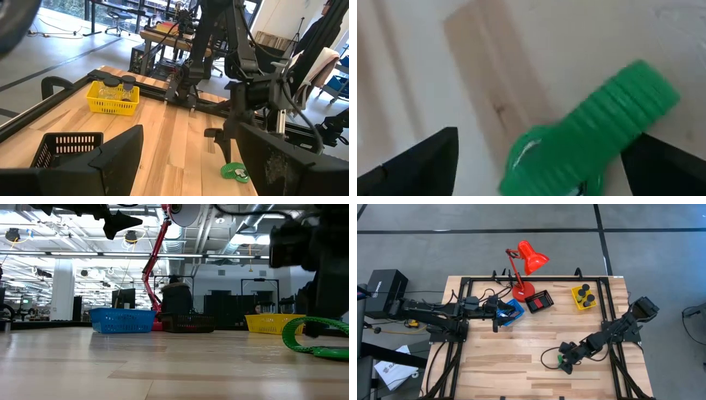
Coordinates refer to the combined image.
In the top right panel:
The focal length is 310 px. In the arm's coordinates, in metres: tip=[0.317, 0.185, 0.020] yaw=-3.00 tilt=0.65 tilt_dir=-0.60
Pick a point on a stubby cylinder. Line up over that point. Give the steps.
Stubby cylinder: pixel (588, 153)
Where the gripper would land: (541, 141)
Gap right in the image: about 0.018 m
Gap up in the image: about -0.002 m
Image right, in the arm's axes = (cos(yaw), sin(yaw)) = (cos(-3.00), sin(-3.00)) = (-0.990, -0.141)
Image up, in the arm's axes = (-sin(yaw), cos(yaw)) = (0.141, -0.990)
Move = gap right * image right + gap up * image up = 0.018 * (-0.990, -0.141) + (-0.002) * (0.141, -0.990) = (-0.018, -0.001) m
Target = tip + move = (0.317, 0.185) + (-0.018, -0.001) = (0.299, 0.184) m
Distance to move = sqrt((-0.018)^2 + (-0.001)^2) = 0.018 m
Lined up already (within 0.02 m)? 0.018 < 0.02, so yes
